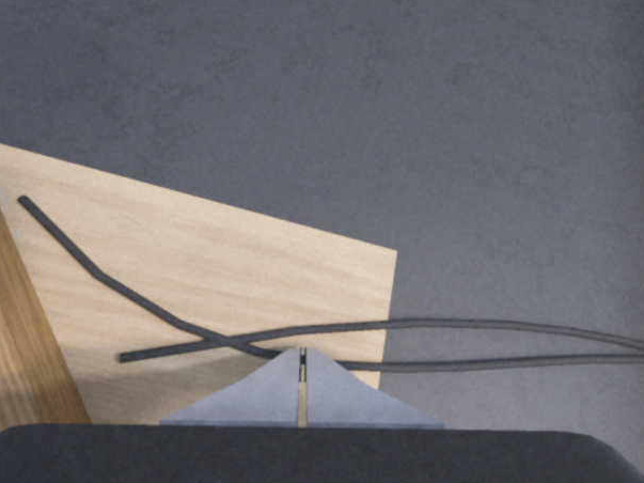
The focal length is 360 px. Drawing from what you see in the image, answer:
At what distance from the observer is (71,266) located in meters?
0.136

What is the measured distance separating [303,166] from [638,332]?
180 millimetres

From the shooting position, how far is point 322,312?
0.150 metres

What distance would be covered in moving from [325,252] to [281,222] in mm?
24

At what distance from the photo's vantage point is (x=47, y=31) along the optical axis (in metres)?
0.171

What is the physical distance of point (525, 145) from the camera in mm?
207

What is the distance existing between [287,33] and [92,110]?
108mm

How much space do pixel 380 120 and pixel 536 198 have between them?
0.092 metres

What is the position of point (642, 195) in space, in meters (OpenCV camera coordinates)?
(0.179, -0.026, 0.212)

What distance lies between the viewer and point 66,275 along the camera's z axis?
135 mm

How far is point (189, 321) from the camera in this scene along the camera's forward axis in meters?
0.138

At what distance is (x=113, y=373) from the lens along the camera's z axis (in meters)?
0.126

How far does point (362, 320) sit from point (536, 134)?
0.152m

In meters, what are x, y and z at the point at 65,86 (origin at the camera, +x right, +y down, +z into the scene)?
(-0.118, -0.071, 0.163)

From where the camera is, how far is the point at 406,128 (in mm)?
194

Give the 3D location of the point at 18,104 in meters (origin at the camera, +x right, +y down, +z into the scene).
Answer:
(-0.134, -0.060, 0.155)

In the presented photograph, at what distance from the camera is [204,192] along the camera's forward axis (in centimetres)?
15.9

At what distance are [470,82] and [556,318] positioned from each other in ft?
0.449
